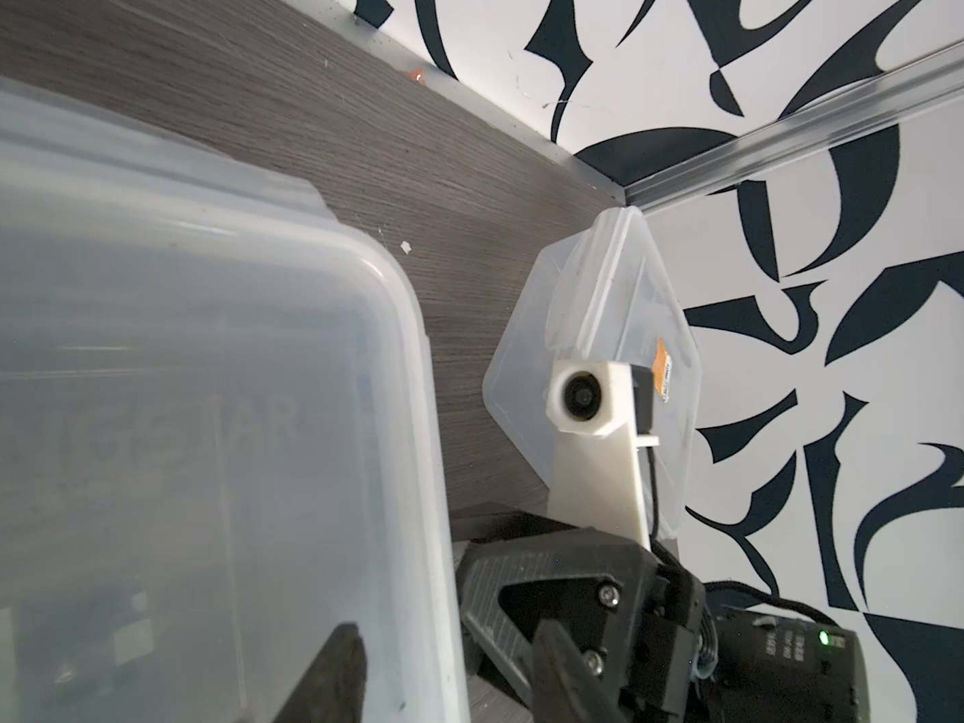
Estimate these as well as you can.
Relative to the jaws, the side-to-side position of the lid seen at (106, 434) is 0.11 meters left.
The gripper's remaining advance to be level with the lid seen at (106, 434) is 0.07 meters.
